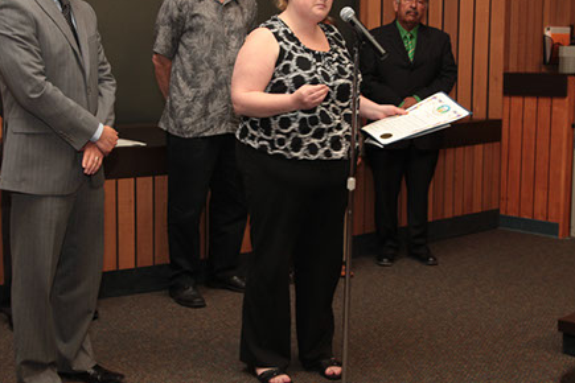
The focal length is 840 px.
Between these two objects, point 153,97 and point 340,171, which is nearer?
point 340,171

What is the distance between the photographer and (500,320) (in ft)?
12.5

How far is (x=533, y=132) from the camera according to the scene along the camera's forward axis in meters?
5.60

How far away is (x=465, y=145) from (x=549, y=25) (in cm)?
114

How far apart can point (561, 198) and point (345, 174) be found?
2.98m

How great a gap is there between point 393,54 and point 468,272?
1.27m

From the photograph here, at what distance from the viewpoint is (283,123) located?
2805mm

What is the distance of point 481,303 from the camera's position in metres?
4.06

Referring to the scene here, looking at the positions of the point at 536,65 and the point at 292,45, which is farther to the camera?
the point at 536,65

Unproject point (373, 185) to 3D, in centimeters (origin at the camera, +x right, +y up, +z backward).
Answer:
(52, 4, -510)

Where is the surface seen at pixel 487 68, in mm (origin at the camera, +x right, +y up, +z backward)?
(1312, 815, -5562)

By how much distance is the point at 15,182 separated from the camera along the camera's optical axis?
8.52 ft

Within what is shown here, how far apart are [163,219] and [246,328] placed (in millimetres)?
1284

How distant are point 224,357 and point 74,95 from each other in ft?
3.95

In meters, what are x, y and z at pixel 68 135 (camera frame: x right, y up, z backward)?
(-0.69, 0.18, -2.62)

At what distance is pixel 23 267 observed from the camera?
8.77ft

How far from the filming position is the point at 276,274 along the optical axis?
9.66 feet

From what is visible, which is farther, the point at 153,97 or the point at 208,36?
the point at 153,97

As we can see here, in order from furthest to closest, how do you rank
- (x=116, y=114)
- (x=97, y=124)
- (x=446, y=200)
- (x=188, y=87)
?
1. (x=446, y=200)
2. (x=116, y=114)
3. (x=188, y=87)
4. (x=97, y=124)

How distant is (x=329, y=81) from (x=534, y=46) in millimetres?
3389

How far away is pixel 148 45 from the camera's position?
462 cm

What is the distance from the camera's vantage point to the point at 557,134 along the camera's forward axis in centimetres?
548

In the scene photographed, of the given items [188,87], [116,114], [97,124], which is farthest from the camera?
[116,114]
